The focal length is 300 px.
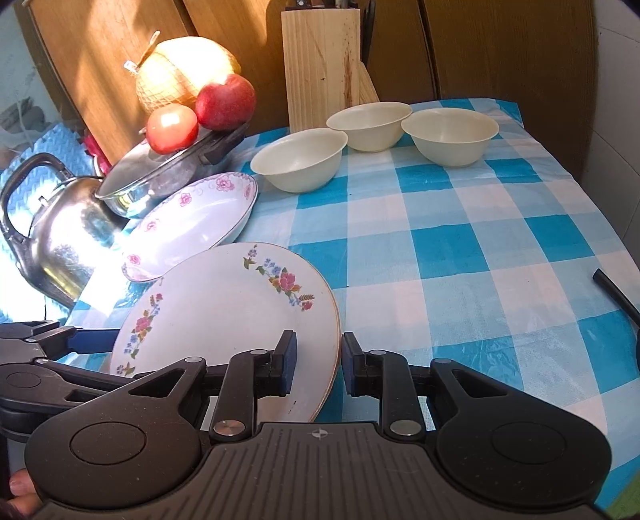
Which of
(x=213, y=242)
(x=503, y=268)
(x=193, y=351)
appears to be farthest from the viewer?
(x=213, y=242)

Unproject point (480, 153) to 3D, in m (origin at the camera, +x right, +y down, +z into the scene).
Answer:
(0.176, -0.128, 0.276)

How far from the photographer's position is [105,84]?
43.3 cm

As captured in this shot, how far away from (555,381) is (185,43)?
55.4 cm

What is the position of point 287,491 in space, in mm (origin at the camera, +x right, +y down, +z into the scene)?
(-5, 37, 40)

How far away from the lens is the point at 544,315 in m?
0.163

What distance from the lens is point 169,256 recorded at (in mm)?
324

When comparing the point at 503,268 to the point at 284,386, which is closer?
the point at 284,386

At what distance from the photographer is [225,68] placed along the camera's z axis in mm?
356

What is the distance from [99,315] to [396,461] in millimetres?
380

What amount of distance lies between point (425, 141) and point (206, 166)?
288mm

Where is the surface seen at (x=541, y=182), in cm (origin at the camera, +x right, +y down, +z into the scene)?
(24.2, -9.6, 24.9)

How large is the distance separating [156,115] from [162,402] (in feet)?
1.195

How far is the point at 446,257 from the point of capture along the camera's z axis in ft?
0.728

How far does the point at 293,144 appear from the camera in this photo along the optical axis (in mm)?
365

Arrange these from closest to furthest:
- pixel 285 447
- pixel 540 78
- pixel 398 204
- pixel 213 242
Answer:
pixel 285 447, pixel 398 204, pixel 213 242, pixel 540 78

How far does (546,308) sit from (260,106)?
1.745 ft

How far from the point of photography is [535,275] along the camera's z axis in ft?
0.607

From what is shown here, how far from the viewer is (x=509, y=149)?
0.304 meters

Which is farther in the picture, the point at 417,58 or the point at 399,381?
the point at 417,58

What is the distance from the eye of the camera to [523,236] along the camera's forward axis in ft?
0.695

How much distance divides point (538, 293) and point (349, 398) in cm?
15.4

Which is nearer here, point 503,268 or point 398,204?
point 503,268
